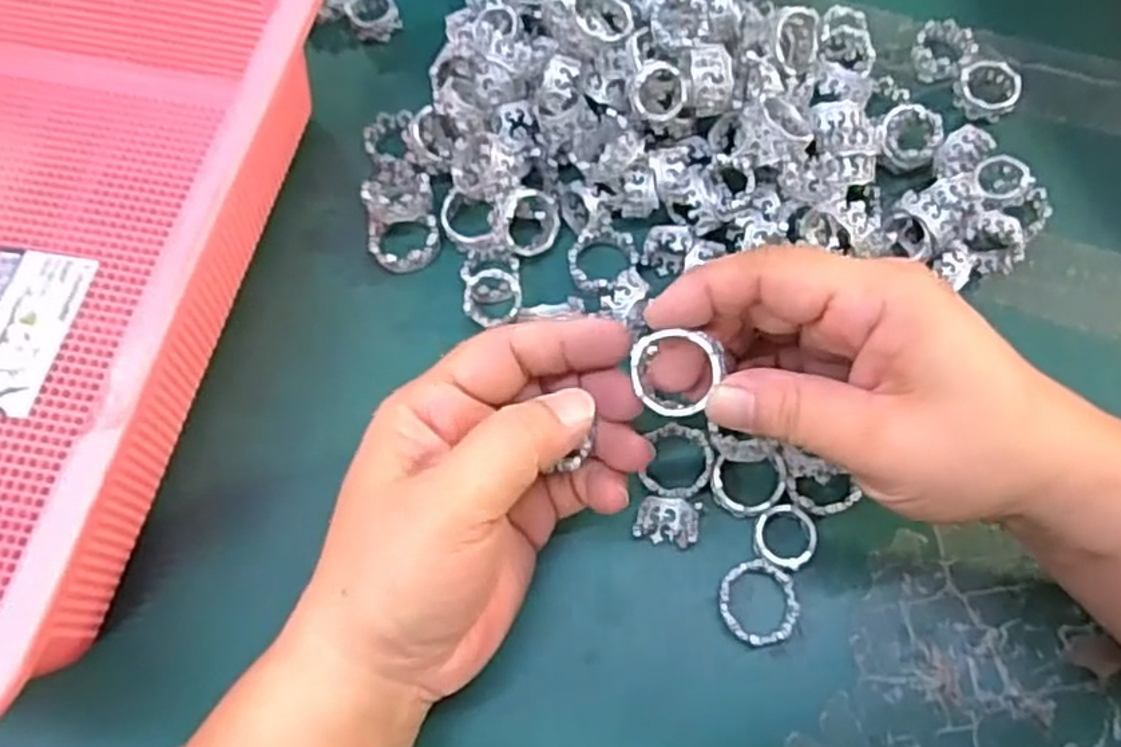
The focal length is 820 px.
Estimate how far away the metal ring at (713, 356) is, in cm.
25.0
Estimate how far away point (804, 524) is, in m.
0.291
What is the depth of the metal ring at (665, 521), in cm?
29.6
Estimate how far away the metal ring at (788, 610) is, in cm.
29.0
